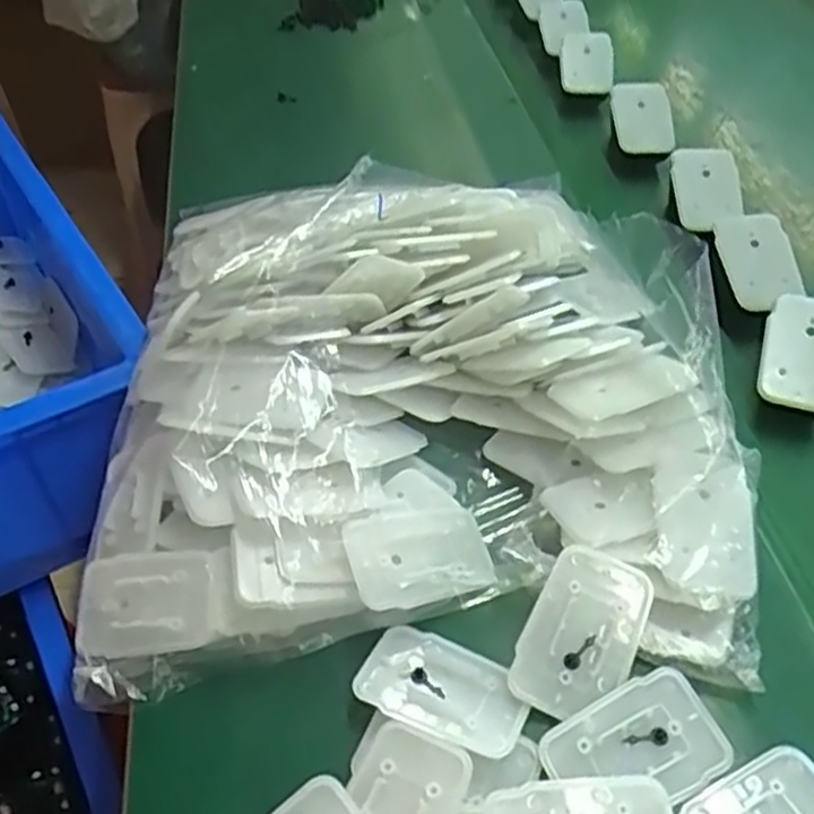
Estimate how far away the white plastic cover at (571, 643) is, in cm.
33.7
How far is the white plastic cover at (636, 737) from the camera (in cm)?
31.5
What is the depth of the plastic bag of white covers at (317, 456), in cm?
41.8
